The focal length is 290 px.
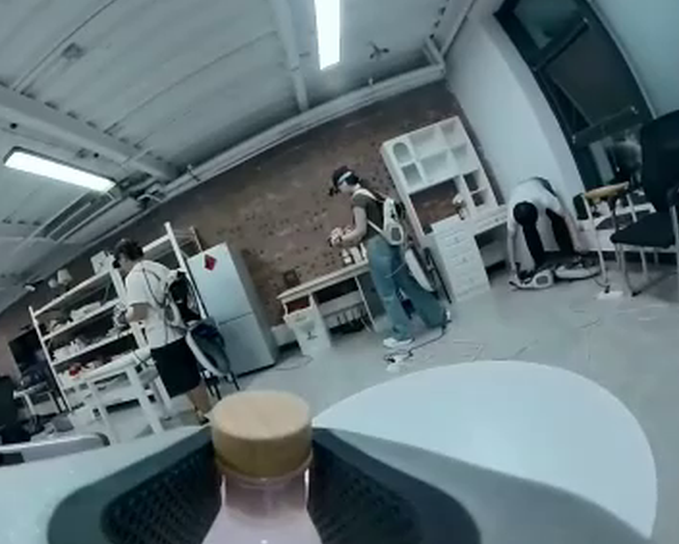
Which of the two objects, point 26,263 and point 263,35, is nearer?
point 263,35

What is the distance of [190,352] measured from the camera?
184.1cm

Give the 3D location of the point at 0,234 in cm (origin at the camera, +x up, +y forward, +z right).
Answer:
(53.9, 203.3, -398.7)

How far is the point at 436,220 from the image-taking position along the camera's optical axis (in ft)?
11.884

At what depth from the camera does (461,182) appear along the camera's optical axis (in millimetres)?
3442

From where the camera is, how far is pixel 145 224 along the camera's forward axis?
3.524 m

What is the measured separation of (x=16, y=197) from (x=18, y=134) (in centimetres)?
114.2

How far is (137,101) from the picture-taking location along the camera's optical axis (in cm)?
201.5

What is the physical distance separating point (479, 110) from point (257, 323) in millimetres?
3611

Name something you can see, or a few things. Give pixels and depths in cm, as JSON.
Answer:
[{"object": "table", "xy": [508, 425], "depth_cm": 35.5}]

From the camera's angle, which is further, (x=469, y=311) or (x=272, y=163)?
(x=272, y=163)

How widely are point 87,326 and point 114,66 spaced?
375.0 cm

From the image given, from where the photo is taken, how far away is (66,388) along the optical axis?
3053 mm

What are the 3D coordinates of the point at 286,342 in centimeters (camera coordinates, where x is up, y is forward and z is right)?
(-92.0, 367.8, -67.2)

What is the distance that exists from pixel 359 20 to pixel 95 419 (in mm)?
5935

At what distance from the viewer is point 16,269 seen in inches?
120.77

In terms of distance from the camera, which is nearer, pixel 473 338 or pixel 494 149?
pixel 473 338

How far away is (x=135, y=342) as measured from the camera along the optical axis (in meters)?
3.317
